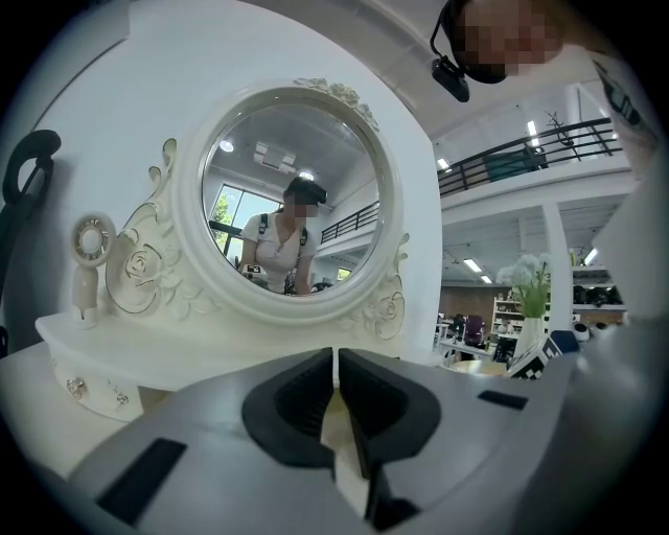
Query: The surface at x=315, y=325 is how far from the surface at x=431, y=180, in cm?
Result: 87.7 cm.
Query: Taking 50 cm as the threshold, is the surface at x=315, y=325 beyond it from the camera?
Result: No.
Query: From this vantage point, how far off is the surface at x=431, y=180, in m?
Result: 0.681 m.
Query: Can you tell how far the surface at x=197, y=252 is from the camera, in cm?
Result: 19.8 cm.
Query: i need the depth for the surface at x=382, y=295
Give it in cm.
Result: 38.3 cm.
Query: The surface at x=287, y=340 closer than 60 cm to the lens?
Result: Yes.
